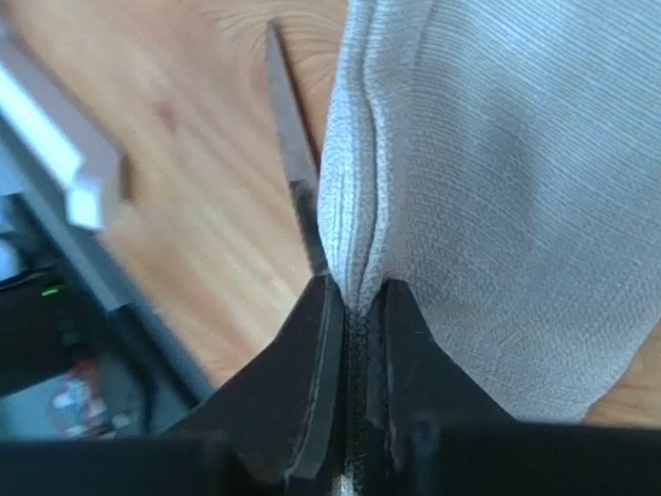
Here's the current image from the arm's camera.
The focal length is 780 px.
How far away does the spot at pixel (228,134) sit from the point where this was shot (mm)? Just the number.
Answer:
287
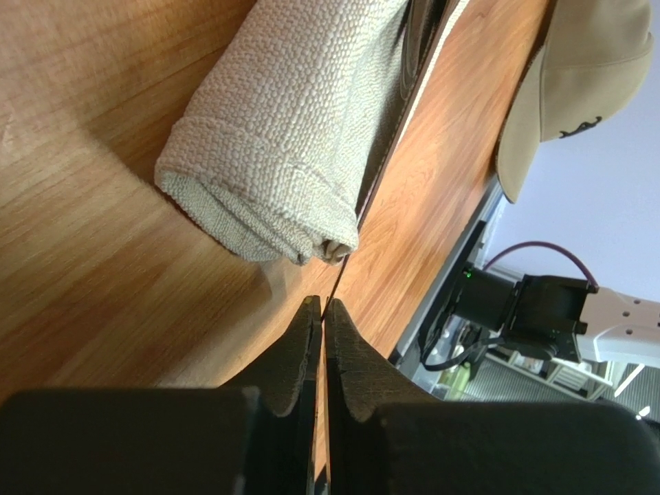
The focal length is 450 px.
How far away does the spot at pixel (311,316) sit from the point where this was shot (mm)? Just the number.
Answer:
123
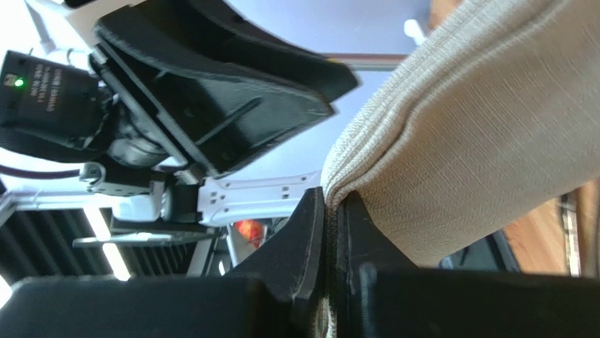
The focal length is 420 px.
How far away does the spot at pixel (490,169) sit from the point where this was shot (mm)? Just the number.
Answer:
129
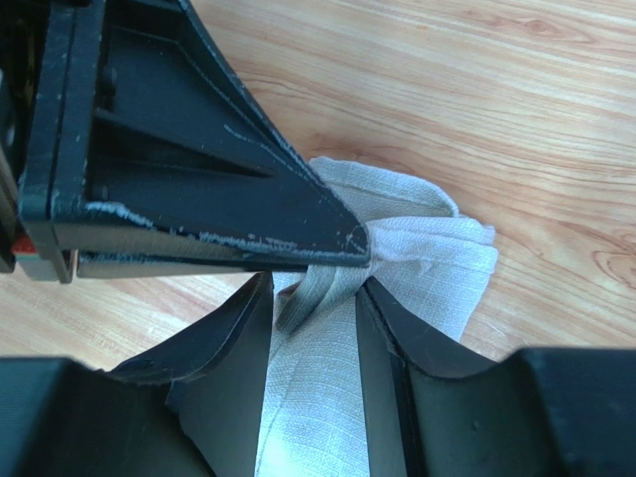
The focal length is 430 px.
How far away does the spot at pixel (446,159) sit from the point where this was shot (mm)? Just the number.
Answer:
187
